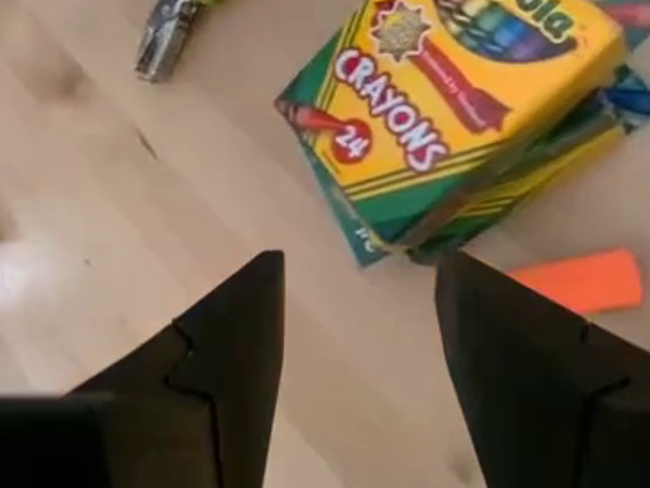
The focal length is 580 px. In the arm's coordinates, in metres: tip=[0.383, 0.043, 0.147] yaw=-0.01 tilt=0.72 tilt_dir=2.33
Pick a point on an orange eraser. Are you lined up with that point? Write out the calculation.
Orange eraser: pixel (590, 285)
Going straight down, the gripper lands at: (531, 262)
Gap right in the image ≈ 0.023 m
Gap up in the image ≈ -0.009 m
Image right, in the arm's axes = (cos(yaw), sin(yaw)) = (cos(-0.01), sin(-0.01)) = (1.000, -0.010)
Image up, in the arm's axes = (-sin(yaw), cos(yaw)) = (0.010, 1.000)
Move = gap right × image right + gap up × image up = 0.023 × (1.000, -0.010) + (-0.009) × (0.010, 1.000) = (0.023, -0.009) m
New position = tip + move = (0.383, 0.043) + (0.023, -0.009) = (0.406, 0.034) m
Distance to move = √(0.023² + (-0.009)²) = 0.025 m
Lined up (within 0.02 m)? 0.025 ≥ 0.02, so no
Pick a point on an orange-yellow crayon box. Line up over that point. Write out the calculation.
Orange-yellow crayon box: pixel (475, 47)
Going straight down, the gripper lands at: (531, 262)
Gap right in the image ≈ 0.001 m
Gap up in the image ≈ 0.068 m
Image right, in the arm's axes = (cos(yaw), sin(yaw)) = (cos(-0.01), sin(-0.01)) = (1.000, -0.010)
Image up, in the arm's axes = (-sin(yaw), cos(yaw)) = (0.010, 1.000)
Move = gap right × image right + gap up × image up = 0.001 × (1.000, -0.010) + 0.068 × (0.010, 1.000) = (0.002, 0.068) m
New position = tip + move = (0.383, 0.043) + (0.002, 0.068) = (0.385, 0.111) m
Distance to move = √(0.002² + 0.068²) = 0.068 m
Lined up before the move (within 0.02 m)? 0.068 ≥ 0.02, so no
